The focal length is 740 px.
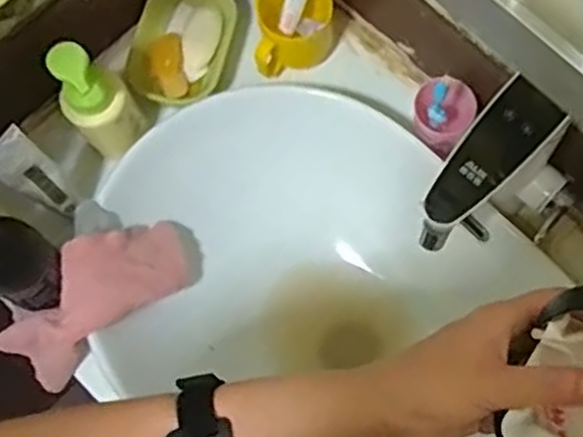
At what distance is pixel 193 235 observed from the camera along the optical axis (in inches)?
32.54

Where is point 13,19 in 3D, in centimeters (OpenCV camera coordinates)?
(-25.4, -18.1, 72.7)

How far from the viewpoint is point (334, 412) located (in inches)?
15.16

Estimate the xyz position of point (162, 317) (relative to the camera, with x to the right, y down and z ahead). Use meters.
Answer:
(-0.145, 0.114, 0.847)

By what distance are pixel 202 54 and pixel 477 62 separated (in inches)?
11.82

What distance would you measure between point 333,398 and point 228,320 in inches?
18.66

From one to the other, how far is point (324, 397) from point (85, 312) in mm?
396

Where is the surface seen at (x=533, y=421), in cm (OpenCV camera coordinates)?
(12.9, 10.9, 37.7)

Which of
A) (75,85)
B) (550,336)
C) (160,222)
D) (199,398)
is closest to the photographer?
(550,336)

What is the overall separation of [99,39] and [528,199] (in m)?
0.500

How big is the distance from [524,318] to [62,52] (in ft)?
1.616

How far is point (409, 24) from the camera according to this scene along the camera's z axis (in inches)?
31.80

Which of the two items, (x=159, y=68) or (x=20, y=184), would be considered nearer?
(x=20, y=184)

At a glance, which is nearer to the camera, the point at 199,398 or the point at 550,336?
the point at 550,336

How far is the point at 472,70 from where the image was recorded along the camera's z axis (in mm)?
758

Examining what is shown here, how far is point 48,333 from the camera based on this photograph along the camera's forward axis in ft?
2.400

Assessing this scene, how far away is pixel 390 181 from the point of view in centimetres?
83.6

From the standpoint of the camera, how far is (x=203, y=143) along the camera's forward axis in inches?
30.74

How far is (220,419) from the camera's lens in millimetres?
398

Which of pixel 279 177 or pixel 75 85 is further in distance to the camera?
pixel 279 177

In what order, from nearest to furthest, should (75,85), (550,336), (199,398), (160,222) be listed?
(550,336)
(199,398)
(75,85)
(160,222)

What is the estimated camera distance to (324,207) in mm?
847

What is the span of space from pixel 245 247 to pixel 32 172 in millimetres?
236
